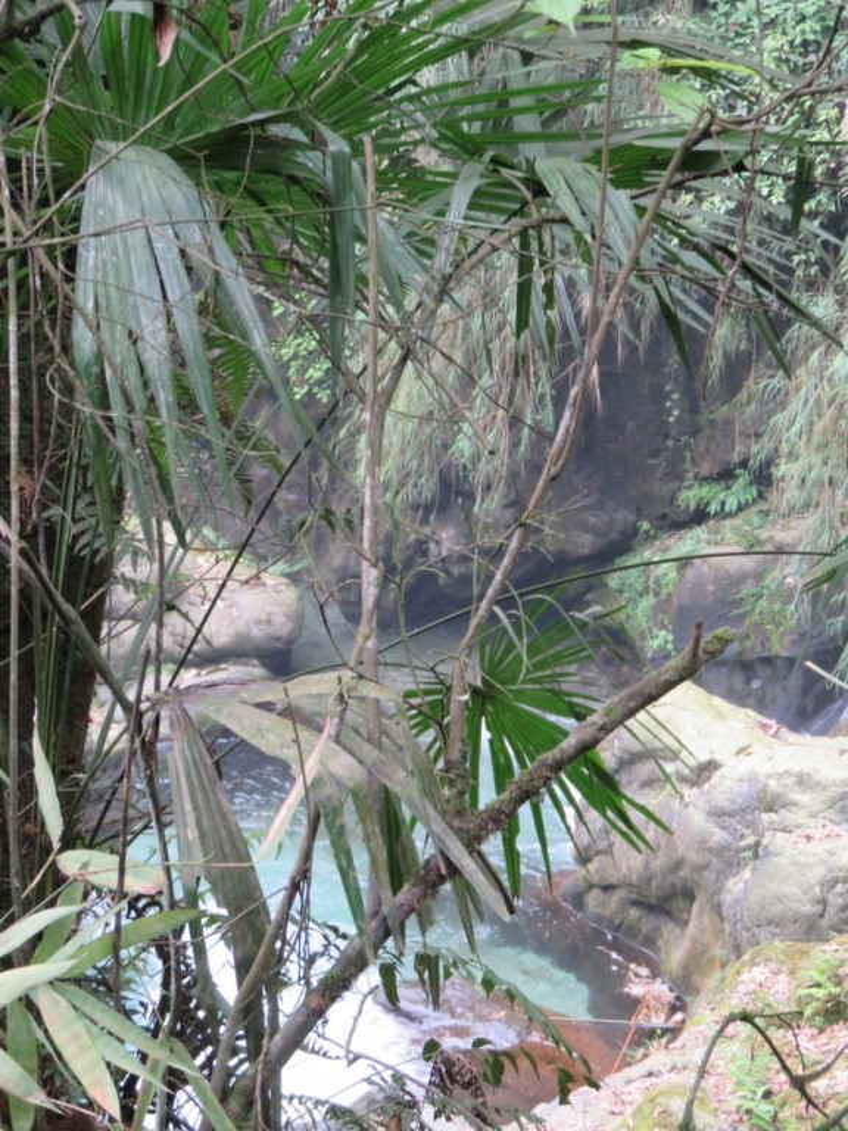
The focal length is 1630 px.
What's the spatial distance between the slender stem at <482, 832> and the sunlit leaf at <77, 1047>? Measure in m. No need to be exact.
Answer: 0.80 m
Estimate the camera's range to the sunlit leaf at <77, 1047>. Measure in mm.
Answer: 2107 mm
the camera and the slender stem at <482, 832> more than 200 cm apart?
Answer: yes
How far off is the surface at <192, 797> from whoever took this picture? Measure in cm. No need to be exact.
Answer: 256 cm
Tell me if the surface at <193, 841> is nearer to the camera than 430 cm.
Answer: yes
